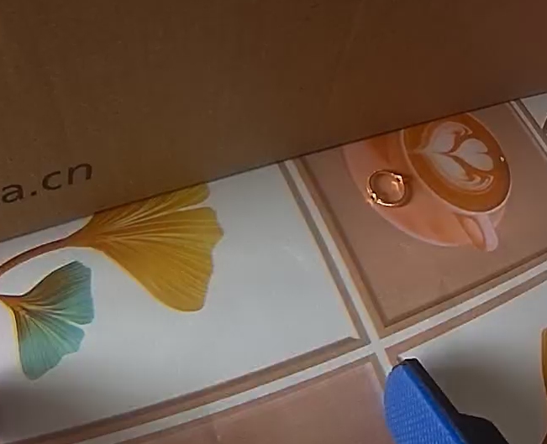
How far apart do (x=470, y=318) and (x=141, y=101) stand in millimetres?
100

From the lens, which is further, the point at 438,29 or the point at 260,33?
the point at 438,29

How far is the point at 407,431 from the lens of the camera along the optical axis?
0.333ft

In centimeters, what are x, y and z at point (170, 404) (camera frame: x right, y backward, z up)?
(-2.2, -10.9, -4.1)

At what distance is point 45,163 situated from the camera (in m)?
0.103

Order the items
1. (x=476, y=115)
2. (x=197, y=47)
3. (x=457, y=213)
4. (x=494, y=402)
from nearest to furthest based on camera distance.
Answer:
1. (x=197, y=47)
2. (x=494, y=402)
3. (x=457, y=213)
4. (x=476, y=115)

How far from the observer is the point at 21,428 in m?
0.099

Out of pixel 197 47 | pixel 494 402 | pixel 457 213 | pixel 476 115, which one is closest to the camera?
pixel 197 47

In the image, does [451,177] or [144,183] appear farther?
[451,177]

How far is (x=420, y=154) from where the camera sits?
157mm

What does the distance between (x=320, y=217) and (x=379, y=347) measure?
38mm

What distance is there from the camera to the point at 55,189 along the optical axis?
112 millimetres

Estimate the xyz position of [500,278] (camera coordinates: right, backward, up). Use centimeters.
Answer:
(6.6, -13.9, -1.6)

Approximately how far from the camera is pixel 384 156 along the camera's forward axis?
0.154 meters

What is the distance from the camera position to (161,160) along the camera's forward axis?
0.398 feet

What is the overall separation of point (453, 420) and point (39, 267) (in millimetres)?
101

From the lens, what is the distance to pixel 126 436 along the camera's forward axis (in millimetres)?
103

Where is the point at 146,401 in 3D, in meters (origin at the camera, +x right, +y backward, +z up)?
(-0.027, -0.108, -0.040)

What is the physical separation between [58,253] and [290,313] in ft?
0.198

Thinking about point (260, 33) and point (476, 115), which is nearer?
point (260, 33)

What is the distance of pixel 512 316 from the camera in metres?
0.133

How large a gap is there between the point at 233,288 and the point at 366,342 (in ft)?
0.117

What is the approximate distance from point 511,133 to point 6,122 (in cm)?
16.0
